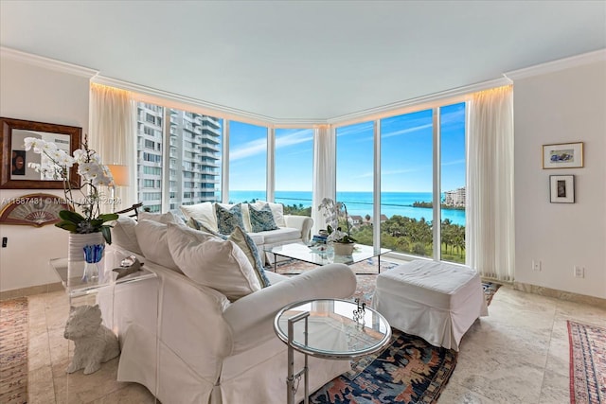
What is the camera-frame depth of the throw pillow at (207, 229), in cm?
224.8
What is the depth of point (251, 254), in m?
1.734
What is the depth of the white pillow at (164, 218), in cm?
201.8
